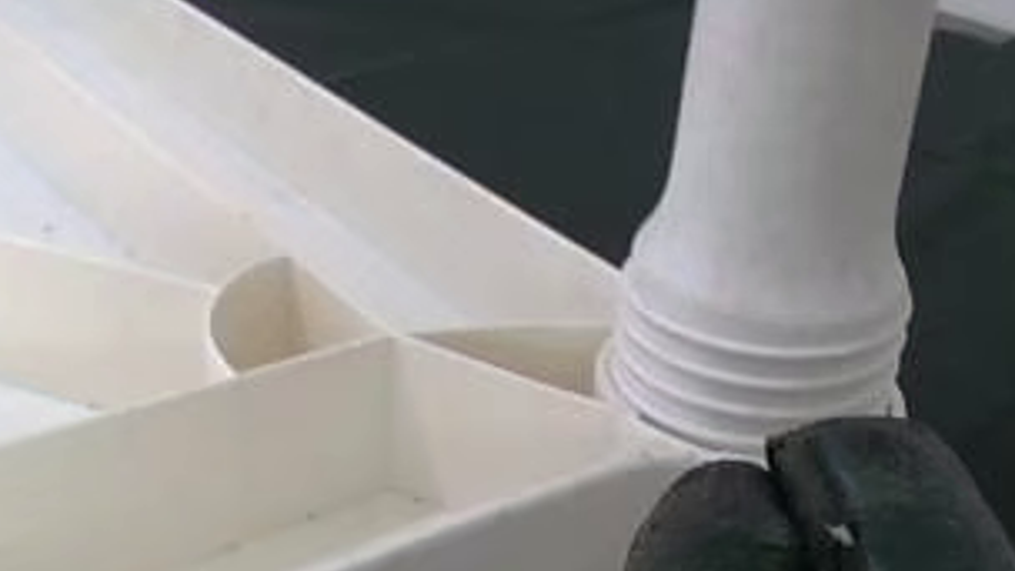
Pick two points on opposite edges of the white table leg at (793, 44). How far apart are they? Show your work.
Actual size ≈ 3.9 cm
Edges: (697, 28), (924, 68)
Size in pixels = √((924 − 697)² + (68 − 28)²) = 230 px
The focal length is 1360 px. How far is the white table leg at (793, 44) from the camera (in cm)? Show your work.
Depth = focal length × actual size / size in pixels = 1360 × 3.9 / 230 = 23.1 cm
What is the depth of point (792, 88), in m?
0.223
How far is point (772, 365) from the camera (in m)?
0.238
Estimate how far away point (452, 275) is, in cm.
31.2
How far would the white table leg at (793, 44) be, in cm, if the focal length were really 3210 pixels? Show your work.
Depth = focal length × actual size / size in pixels = 3210 × 3.9 / 230 = 54.4 cm
